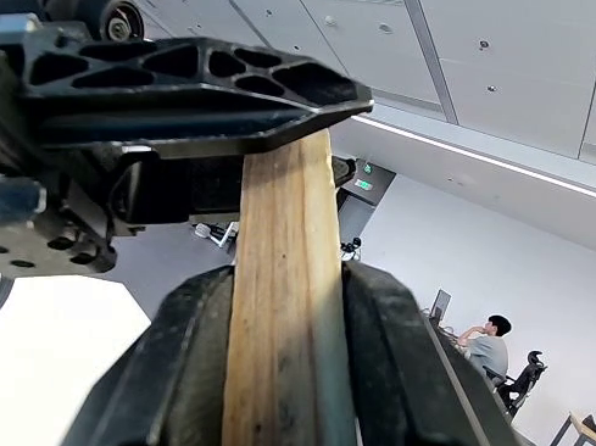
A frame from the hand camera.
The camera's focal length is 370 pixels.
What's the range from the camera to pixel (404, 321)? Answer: 0.068 meters
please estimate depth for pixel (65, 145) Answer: 0.087 meters
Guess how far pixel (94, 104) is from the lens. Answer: 0.085 meters
